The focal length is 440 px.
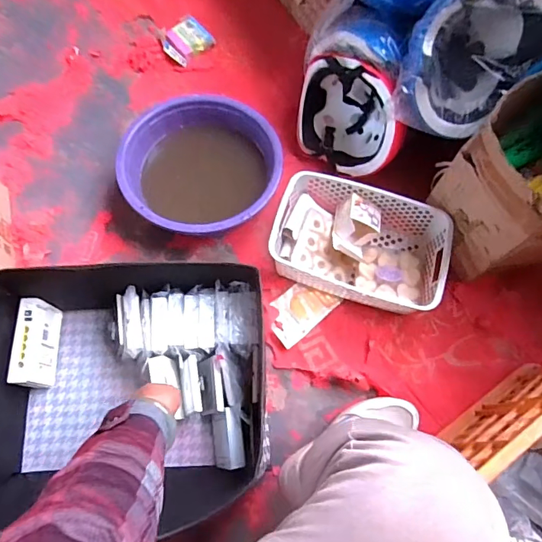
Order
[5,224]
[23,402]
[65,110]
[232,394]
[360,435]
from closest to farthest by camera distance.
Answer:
[360,435]
[232,394]
[23,402]
[5,224]
[65,110]

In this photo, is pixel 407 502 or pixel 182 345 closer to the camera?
pixel 407 502

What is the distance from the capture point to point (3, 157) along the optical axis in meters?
0.91

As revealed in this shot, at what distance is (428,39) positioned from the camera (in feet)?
2.20

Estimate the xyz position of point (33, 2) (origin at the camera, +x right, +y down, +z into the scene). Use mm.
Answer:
(-594, -671, 1100)

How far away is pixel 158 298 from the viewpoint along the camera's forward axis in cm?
71.5

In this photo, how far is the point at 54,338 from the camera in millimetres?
764

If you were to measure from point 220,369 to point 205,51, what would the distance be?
0.76 metres

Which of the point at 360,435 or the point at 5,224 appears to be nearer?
the point at 360,435

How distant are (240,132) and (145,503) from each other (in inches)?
28.04

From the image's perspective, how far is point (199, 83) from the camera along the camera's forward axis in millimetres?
1009

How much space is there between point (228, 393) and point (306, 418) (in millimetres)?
158

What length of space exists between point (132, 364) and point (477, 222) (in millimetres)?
628

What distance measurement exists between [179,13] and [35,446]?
1.01 meters

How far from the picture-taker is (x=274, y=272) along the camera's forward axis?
2.733ft

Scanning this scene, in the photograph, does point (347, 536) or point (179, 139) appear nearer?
point (347, 536)

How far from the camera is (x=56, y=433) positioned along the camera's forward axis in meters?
0.73

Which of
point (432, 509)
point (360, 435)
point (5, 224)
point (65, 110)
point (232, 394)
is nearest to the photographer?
point (432, 509)

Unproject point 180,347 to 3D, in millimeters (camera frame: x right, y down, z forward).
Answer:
(-141, 120, 688)

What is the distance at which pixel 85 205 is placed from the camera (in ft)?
2.92

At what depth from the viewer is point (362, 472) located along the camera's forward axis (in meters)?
0.30

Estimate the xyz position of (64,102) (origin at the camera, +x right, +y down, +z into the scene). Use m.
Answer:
(-0.456, -0.372, 0.973)

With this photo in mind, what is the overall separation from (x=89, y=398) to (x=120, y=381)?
0.186ft
